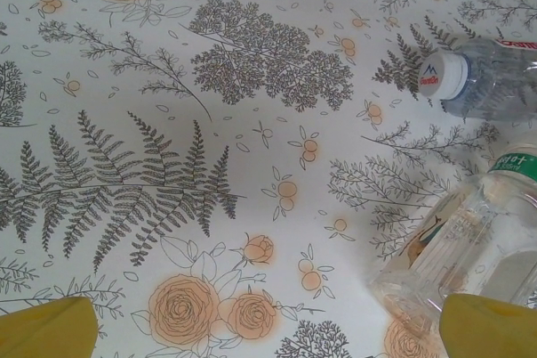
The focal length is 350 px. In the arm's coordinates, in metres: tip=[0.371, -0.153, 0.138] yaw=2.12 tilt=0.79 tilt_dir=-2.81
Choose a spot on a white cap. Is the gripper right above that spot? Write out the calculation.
White cap: pixel (442, 77)
Where the gripper would land: (223, 303)
Gap right in the image ≈ 0.142 m
Gap up in the image ≈ 0.143 m
Image right, in the arm's axes = (cos(yaw), sin(yaw)) = (cos(2.12), sin(2.12)) = (-0.522, 0.853)
Image up, in the arm's axes = (-sin(yaw), cos(yaw)) = (-0.853, -0.522)
Move = gap right × image right + gap up × image up = 0.142 × (-0.522, 0.853) + 0.143 × (-0.853, -0.522) = (-0.196, 0.046) m
New position = tip + move = (0.371, -0.153) + (-0.196, 0.046) = (0.175, -0.107) m
Distance to move = √((-0.196)² + 0.046²) = 0.201 m
Lined up (within 0.02 m)? 0.201 ≥ 0.02, so no
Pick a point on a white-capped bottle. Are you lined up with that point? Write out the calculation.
White-capped bottle: pixel (490, 79)
Where the gripper would land: (223, 303)
Gap right in the image ≈ 0.170 m
Gap up in the image ≈ 0.140 m
Image right, in the arm's axes = (cos(yaw), sin(yaw)) = (cos(2.12), sin(2.12)) = (-0.522, 0.853)
Image up, in the arm's axes = (-sin(yaw), cos(yaw)) = (-0.853, -0.522)
Move = gap right × image right + gap up × image up = 0.170 × (-0.522, 0.853) + 0.140 × (-0.853, -0.522) = (-0.208, 0.072) m
New position = tip + move = (0.371, -0.153) + (-0.208, 0.072) = (0.163, -0.081) m
Distance to move = √((-0.208)² + 0.072²) = 0.220 m
Lined up (within 0.02 m)? 0.220 ≥ 0.02, so no
